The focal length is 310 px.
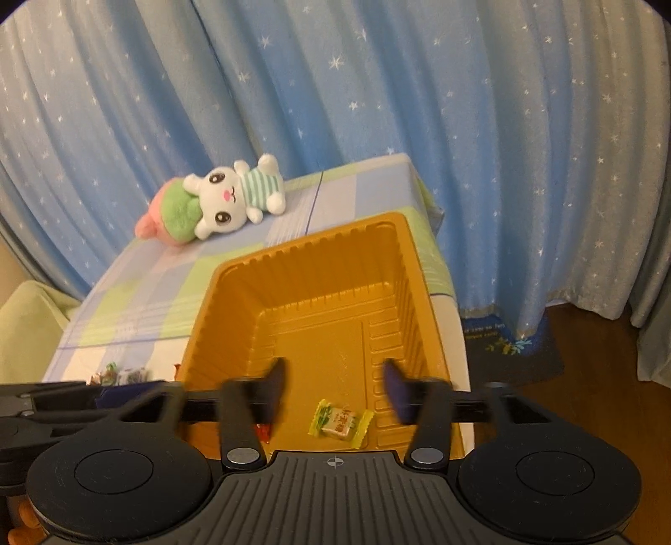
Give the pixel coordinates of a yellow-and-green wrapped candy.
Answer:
(341,424)

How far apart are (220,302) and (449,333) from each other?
0.231 m

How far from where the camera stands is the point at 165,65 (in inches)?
18.92

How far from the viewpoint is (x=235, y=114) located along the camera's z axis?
0.611 m

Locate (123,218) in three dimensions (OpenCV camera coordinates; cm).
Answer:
(-71.0, -24.3, 87.2)

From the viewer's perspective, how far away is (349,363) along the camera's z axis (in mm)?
279

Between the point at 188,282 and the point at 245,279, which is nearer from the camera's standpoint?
the point at 245,279

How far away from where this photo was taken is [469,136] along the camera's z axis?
2.097ft

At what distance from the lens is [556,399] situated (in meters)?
0.797

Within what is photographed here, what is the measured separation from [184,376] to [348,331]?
16.0cm

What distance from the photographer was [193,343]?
10.60 inches

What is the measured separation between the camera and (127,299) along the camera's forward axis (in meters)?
0.539

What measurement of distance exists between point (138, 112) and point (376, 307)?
804 mm

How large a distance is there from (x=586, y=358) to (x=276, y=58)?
4.294 ft

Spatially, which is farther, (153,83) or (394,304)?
(153,83)

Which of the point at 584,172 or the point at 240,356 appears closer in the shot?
the point at 240,356

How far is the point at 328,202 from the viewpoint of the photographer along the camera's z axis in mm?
518

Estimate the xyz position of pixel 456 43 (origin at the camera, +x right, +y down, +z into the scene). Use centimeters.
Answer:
(26.4, -52.8, 48.1)
